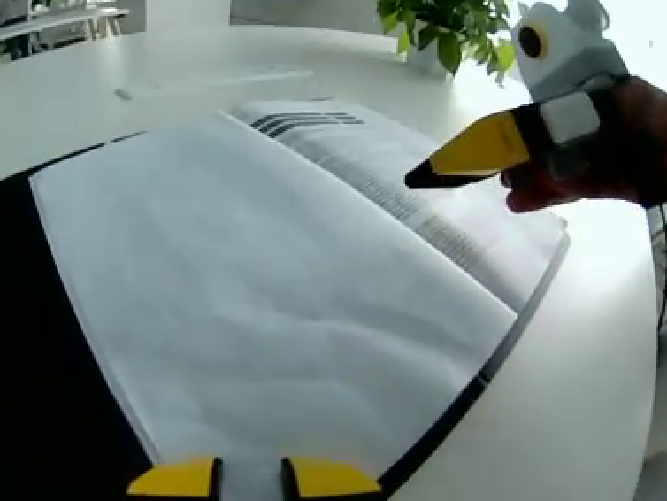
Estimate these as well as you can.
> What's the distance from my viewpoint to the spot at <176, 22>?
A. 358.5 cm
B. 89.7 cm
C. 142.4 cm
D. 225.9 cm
D
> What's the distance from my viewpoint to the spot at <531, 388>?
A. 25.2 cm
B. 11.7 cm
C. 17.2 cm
C
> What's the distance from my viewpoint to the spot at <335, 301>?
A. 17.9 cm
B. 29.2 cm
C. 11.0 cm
A
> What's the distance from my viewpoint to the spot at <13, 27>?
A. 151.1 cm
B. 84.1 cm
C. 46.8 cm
A
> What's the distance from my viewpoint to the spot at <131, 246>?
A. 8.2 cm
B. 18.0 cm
B
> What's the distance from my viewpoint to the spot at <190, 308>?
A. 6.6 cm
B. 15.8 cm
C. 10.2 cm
B
